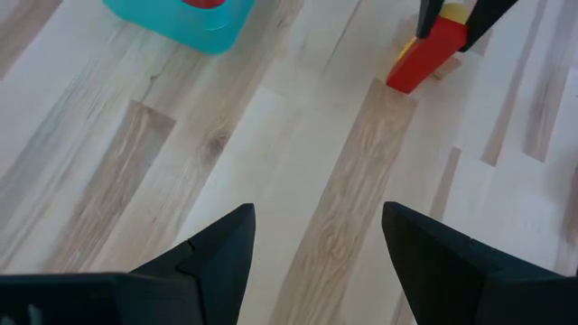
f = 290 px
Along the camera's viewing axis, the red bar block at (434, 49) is 21.1 cm out.
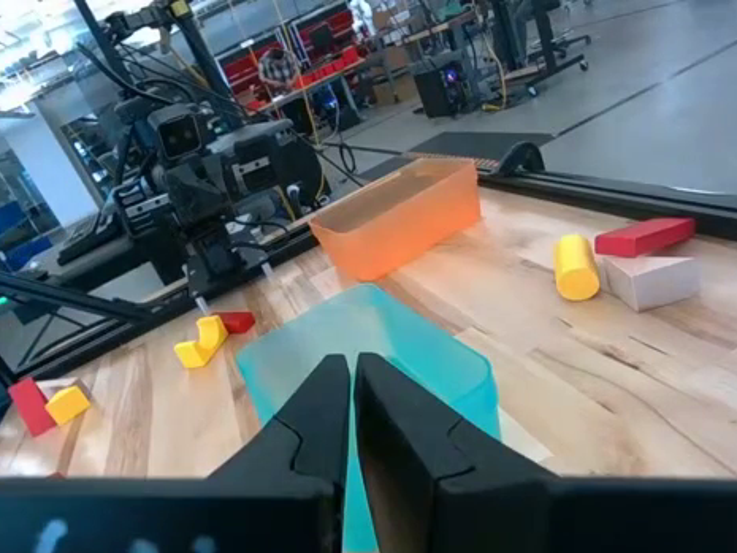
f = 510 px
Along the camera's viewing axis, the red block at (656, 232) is 38.1 cm out.
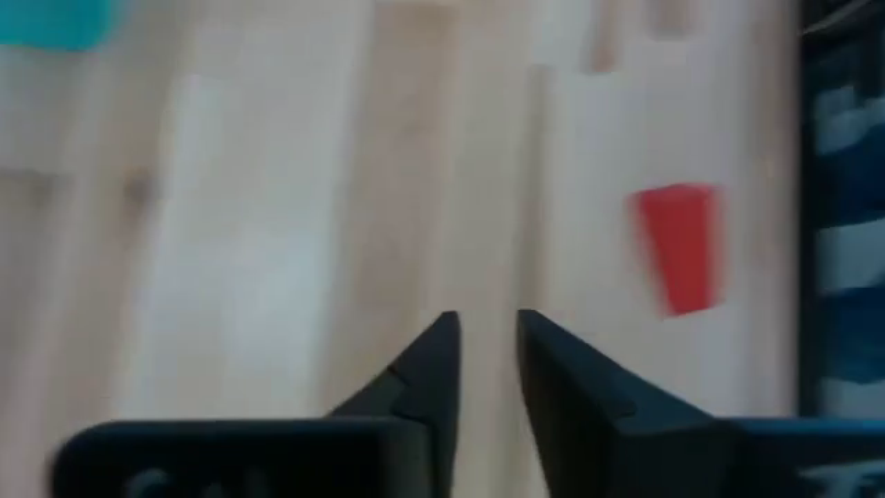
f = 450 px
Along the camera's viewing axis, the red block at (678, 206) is 23.0 cm out.
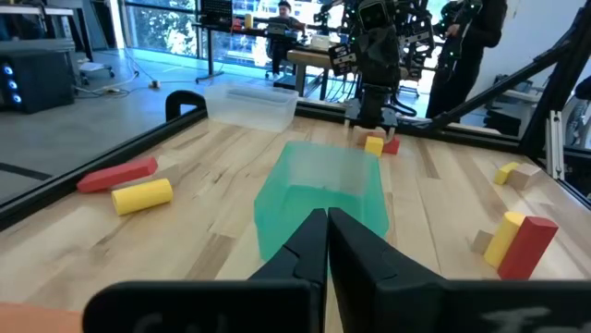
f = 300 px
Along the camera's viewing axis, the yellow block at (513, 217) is 31.6 cm out.
